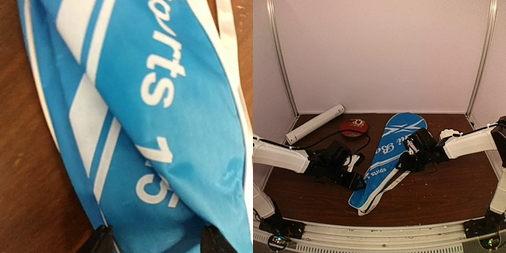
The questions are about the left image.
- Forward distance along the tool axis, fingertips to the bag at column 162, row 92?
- roughly 3.6 cm
